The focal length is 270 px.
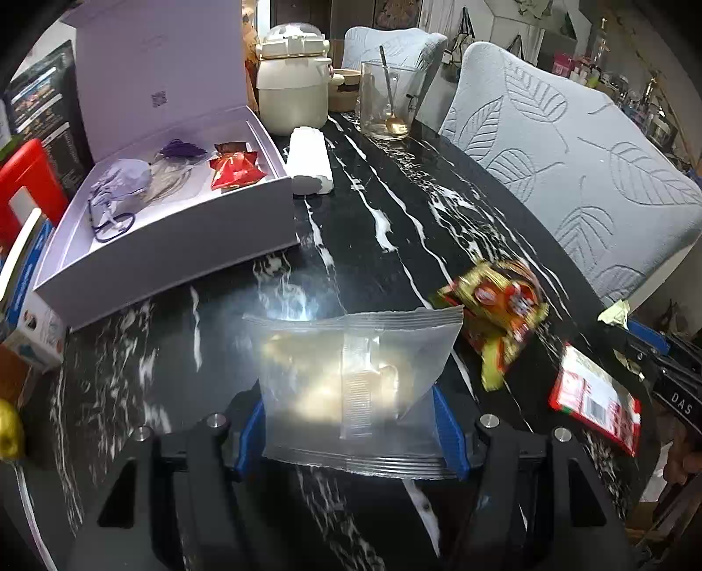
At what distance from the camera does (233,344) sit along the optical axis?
14.8 centimetres

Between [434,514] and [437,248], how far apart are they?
18.6cm

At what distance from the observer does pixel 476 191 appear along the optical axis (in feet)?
0.88

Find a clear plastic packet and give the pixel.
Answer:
(351, 374)

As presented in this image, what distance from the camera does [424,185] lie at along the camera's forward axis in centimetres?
25.9

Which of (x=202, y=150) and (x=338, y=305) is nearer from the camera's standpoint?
(x=338, y=305)

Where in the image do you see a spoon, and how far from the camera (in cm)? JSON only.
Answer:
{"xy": [396, 126], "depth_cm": 30.5}

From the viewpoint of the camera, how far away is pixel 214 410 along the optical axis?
125 millimetres

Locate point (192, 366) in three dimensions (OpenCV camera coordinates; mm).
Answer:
(-93, 41, 137)

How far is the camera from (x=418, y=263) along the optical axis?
194mm

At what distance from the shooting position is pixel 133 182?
0.19m

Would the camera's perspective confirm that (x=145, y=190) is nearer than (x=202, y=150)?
Yes

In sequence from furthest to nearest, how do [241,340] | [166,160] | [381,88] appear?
1. [381,88]
2. [166,160]
3. [241,340]

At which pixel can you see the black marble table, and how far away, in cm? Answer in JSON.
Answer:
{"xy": [395, 229], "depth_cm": 21.4}

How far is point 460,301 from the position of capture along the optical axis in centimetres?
12.8

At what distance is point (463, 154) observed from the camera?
33.0 cm

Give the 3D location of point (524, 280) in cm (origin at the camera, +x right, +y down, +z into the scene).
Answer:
(9.4, -0.9, 12.3)

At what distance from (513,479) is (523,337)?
3.57 inches

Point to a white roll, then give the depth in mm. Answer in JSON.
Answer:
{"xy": [309, 163], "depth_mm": 230}

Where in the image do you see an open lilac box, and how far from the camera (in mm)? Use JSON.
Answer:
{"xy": [176, 220], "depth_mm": 132}

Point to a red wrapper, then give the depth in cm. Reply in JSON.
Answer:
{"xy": [235, 169], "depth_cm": 20.7}

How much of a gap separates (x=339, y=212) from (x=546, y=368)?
206mm

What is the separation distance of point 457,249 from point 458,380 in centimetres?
11.1
